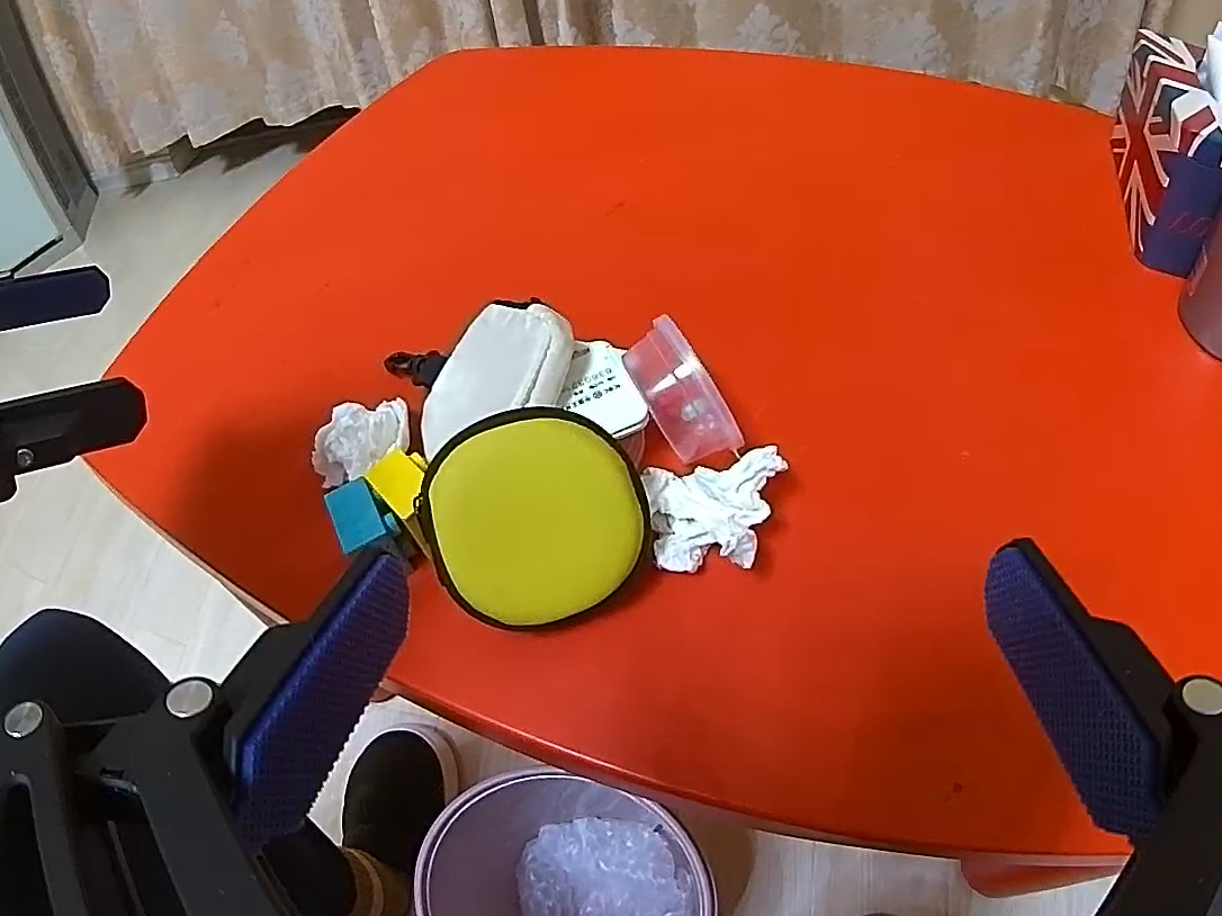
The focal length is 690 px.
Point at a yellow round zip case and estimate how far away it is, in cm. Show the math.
Location: (533, 514)
Edges: (492, 417), (575, 615)
Apparent span = √((575 - 492)² + (615 - 417)²) = 215 px
Physical span ≈ 7.3 cm
Depth = focal length · physical span / apparent span = 690 · 7.3 / 215 = 23.4 cm
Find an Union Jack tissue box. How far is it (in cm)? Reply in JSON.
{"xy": [1177, 149], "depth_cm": 29.4}
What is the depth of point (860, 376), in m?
0.310
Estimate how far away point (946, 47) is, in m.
1.151
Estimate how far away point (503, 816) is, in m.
0.457
